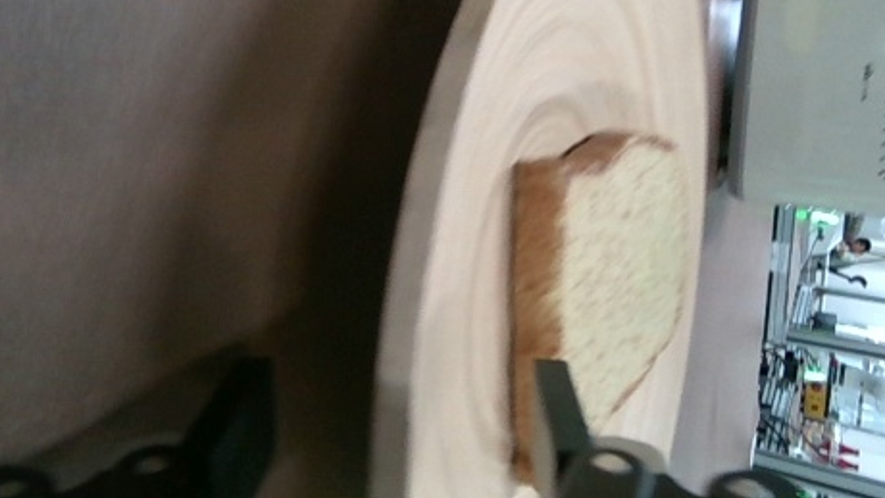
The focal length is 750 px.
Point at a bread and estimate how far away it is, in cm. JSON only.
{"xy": [618, 279], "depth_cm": 29.3}
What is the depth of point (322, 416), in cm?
18.9
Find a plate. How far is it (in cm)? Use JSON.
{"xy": [481, 250], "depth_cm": 23.3}
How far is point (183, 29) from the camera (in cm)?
14.3
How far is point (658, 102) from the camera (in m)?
0.373
